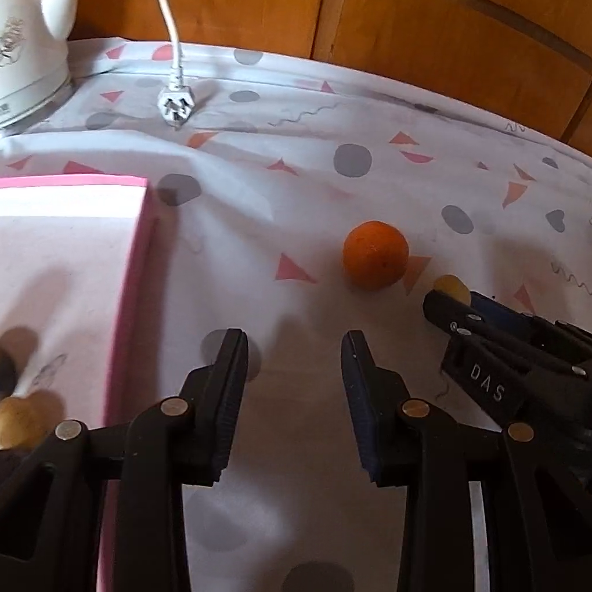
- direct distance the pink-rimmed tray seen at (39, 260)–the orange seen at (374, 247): 19.8 cm
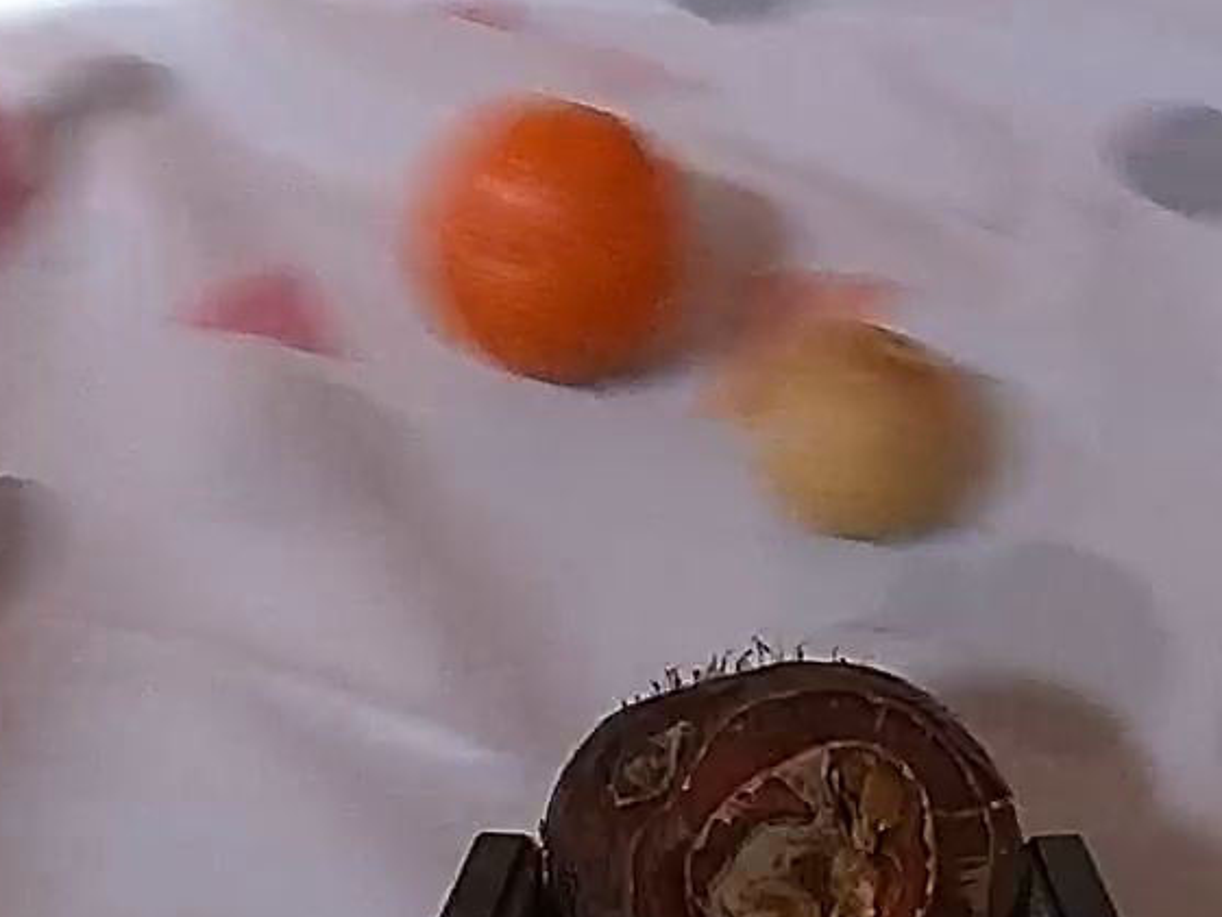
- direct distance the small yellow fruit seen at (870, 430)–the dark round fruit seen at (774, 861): 6.9 cm
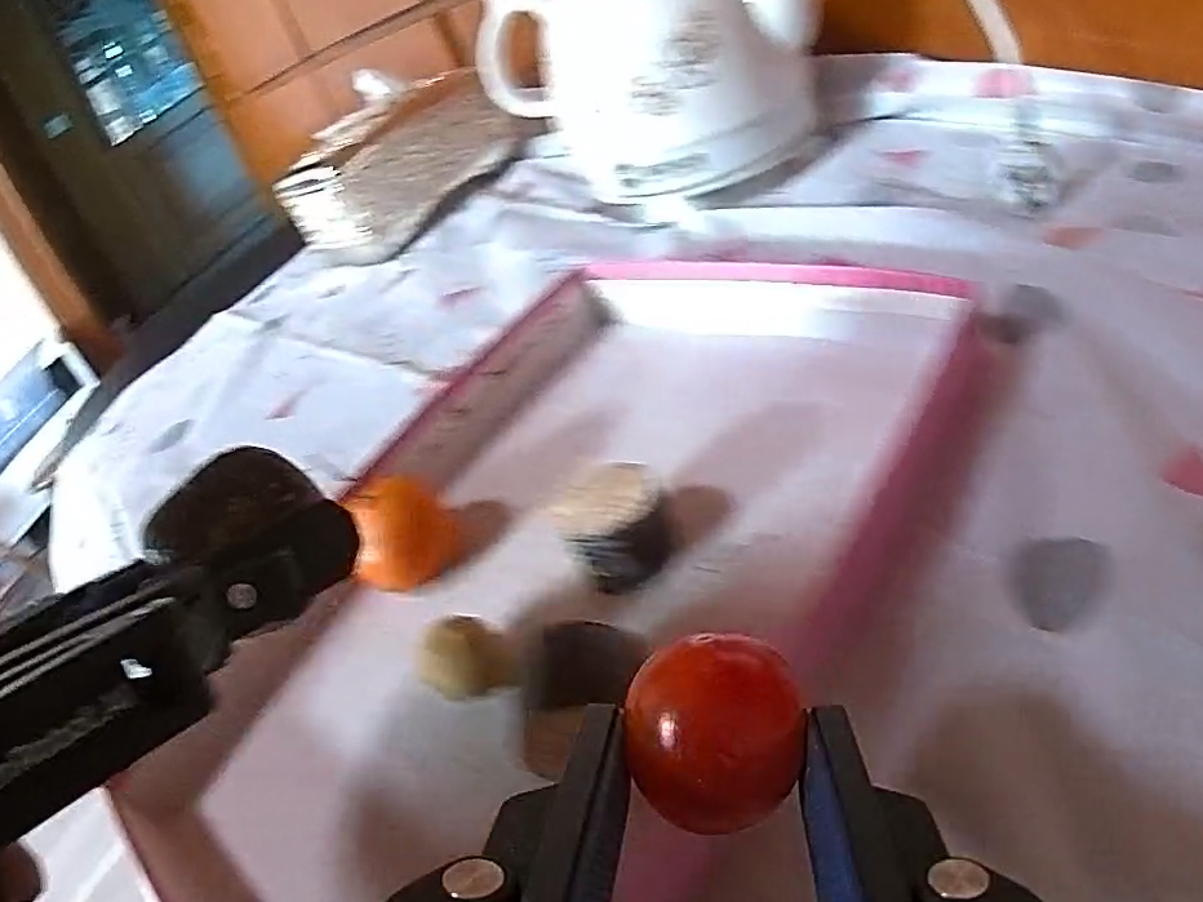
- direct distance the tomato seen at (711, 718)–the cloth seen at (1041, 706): 10.3 cm
